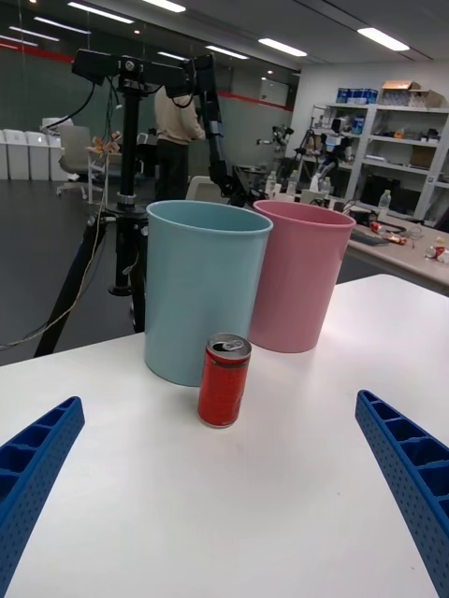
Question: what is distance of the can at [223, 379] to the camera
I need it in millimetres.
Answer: 408 mm

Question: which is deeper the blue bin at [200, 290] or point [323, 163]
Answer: point [323, 163]

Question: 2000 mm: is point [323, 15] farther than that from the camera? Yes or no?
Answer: yes

